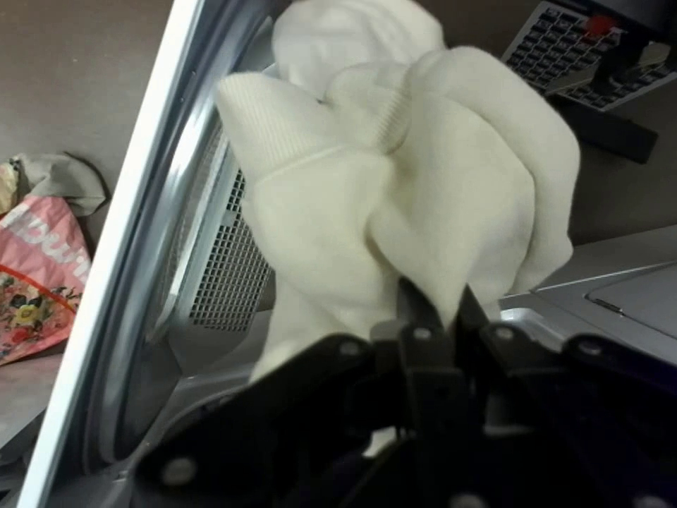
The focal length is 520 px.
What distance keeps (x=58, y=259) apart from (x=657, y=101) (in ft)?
4.39

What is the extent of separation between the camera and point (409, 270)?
6.11 inches

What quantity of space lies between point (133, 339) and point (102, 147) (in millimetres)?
864

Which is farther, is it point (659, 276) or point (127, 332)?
point (659, 276)

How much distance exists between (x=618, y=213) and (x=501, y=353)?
121.4cm

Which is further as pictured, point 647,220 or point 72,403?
point 647,220

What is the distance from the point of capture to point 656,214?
3.853 feet

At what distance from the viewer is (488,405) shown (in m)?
0.13

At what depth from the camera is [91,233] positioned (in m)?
1.15

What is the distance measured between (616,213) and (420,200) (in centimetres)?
118.6

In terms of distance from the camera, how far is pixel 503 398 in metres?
0.12

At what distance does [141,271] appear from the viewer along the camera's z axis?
1.171ft

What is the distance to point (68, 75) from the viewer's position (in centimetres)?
108.4

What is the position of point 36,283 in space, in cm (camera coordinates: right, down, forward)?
(-62.8, 6.2, 107.4)

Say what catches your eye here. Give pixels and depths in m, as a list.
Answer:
- pink floral bag (32,267): 1.063 m

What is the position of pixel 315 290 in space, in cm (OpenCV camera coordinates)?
(-0.7, 1.2, 16.8)

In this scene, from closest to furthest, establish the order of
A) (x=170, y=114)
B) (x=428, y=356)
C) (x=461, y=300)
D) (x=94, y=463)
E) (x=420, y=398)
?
(x=420, y=398)
(x=428, y=356)
(x=461, y=300)
(x=170, y=114)
(x=94, y=463)

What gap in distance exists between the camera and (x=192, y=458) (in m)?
0.09
